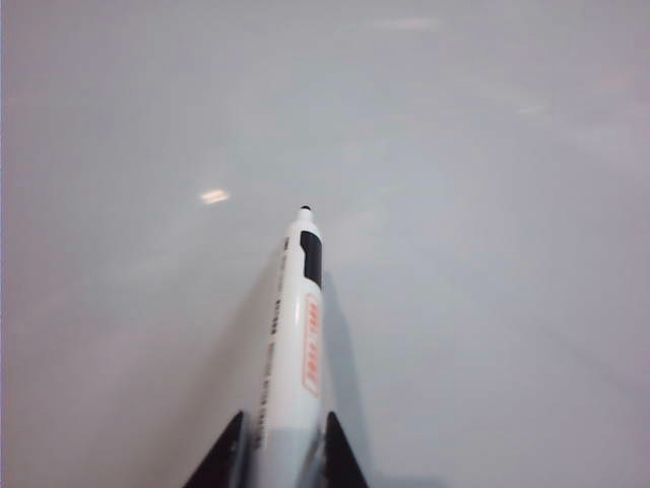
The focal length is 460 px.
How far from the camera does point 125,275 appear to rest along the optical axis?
0.285 m

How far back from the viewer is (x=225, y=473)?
0.077 m
